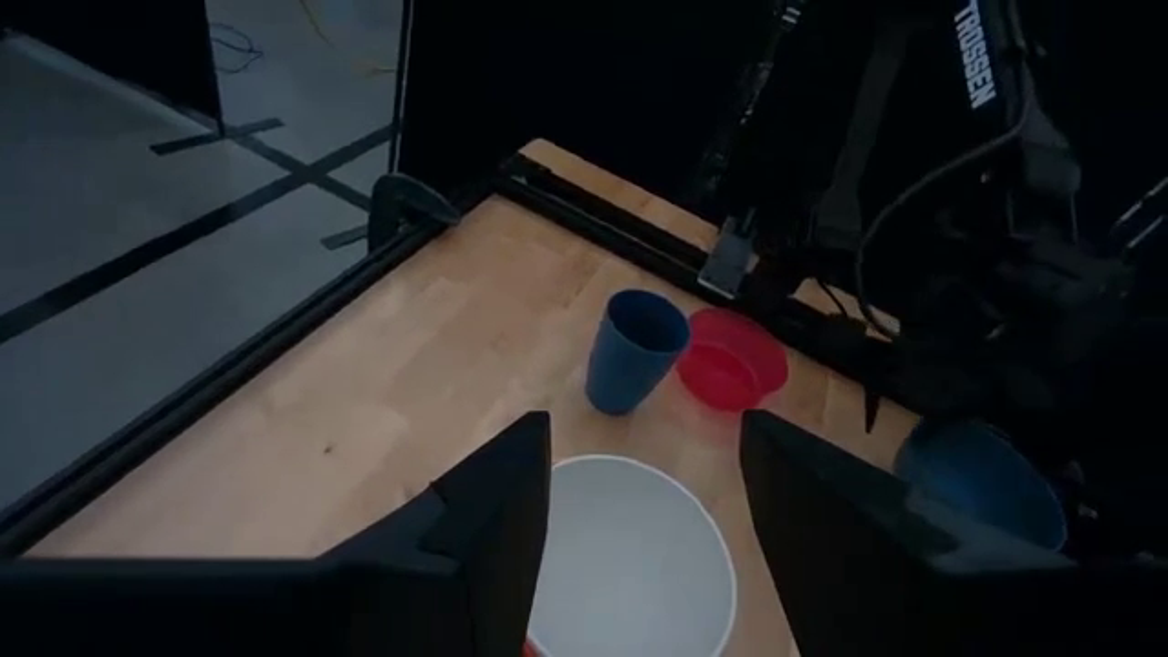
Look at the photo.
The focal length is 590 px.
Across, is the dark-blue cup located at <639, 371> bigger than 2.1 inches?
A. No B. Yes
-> B.
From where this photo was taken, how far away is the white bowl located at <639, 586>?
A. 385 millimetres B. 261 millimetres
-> A.
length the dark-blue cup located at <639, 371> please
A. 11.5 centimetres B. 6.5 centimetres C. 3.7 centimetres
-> A.
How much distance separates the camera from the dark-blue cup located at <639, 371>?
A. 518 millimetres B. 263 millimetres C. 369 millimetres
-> A.
